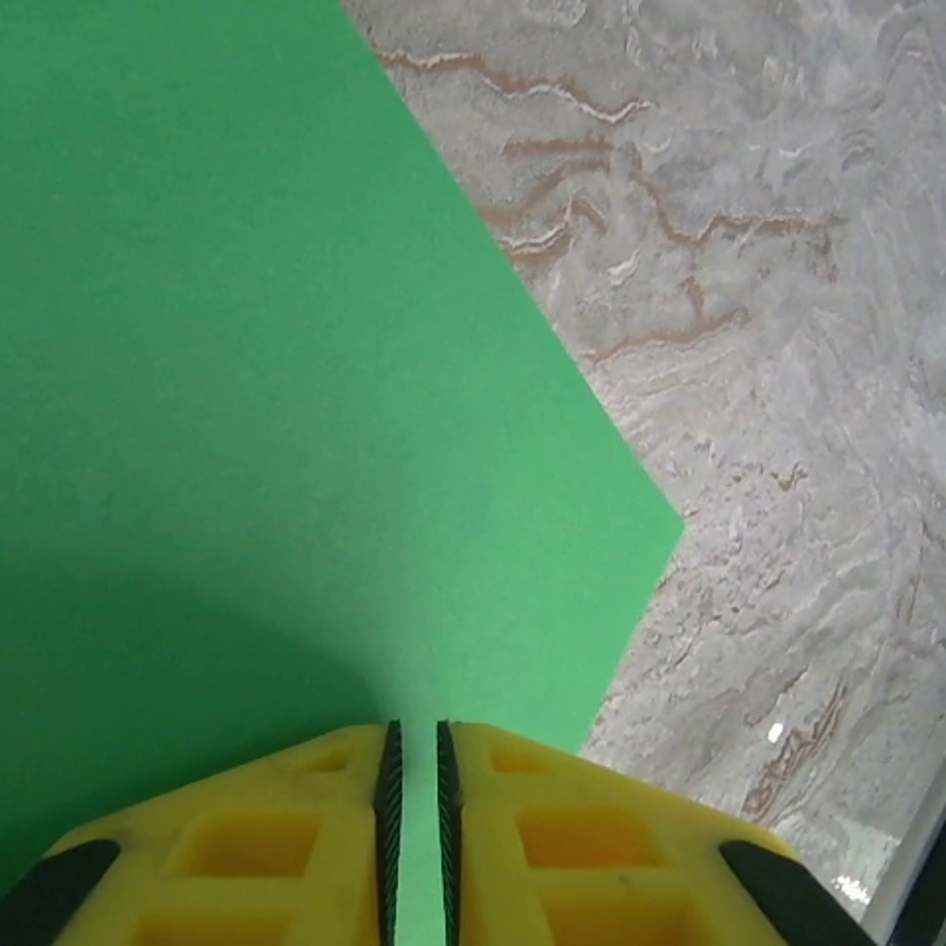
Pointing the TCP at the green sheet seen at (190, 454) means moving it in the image up.
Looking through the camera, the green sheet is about 7.5 cm away.
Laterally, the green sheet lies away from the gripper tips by 2.2 cm left.
